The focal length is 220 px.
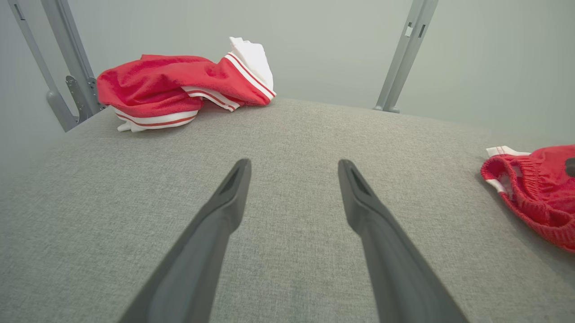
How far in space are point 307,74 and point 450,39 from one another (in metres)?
0.406

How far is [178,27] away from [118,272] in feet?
2.028

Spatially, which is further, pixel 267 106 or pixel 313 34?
pixel 313 34

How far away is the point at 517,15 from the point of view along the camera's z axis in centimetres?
54.1

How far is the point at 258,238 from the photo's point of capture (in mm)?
167

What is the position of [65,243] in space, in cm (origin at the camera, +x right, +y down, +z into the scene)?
(-16.1, 6.5, 15.0)

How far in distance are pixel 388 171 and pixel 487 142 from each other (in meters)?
0.209

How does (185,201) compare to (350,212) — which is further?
(185,201)

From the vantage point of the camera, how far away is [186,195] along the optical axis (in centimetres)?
19.1

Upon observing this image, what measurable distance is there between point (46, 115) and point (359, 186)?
778mm

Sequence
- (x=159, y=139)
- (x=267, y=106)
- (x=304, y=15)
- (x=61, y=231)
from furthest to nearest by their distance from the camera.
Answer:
(x=304, y=15) → (x=267, y=106) → (x=159, y=139) → (x=61, y=231)

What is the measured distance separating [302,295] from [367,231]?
0.094 metres

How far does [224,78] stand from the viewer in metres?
0.307

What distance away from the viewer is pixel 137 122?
23.8 centimetres

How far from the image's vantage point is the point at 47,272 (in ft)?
0.440

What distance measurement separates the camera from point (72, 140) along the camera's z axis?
0.784 feet

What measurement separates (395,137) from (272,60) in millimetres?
447

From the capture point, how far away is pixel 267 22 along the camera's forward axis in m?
0.564

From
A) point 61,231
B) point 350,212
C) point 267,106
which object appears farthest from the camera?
point 267,106

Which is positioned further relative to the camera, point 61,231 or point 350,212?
point 61,231

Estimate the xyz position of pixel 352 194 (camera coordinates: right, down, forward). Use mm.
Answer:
(26, 16, 87)

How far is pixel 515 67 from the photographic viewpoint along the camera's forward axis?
62.1 cm

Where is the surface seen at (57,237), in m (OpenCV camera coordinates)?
(-0.171, 0.061, 0.153)
